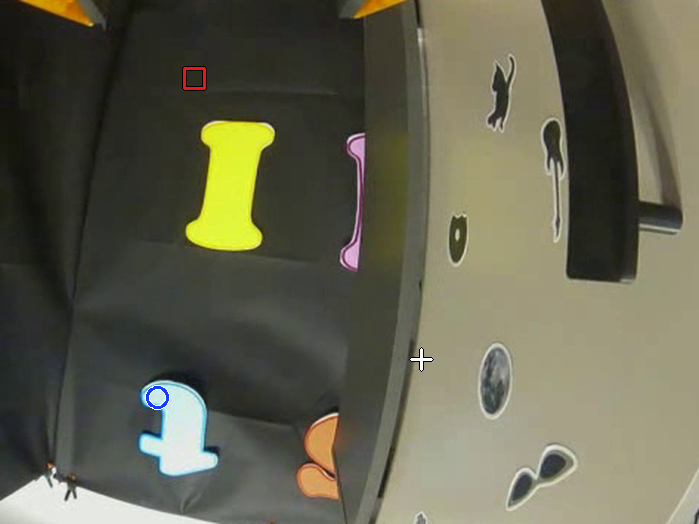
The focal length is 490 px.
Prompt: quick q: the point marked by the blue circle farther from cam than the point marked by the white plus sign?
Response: Yes

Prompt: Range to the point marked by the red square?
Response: 101.9 cm

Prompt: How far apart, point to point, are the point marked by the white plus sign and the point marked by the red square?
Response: 94.7 cm

